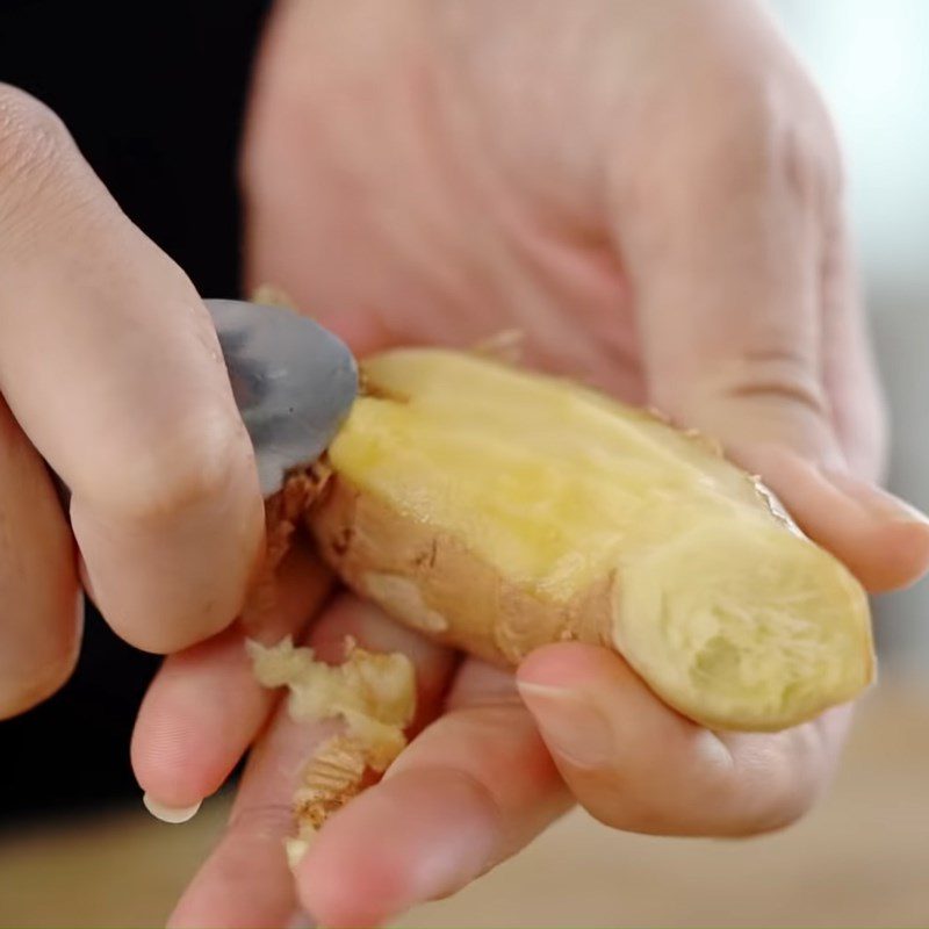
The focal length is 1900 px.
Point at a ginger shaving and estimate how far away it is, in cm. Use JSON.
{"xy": [347, 701], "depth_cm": 21.8}
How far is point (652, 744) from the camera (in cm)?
19.2
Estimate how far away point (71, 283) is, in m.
0.19
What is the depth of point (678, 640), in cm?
19.0
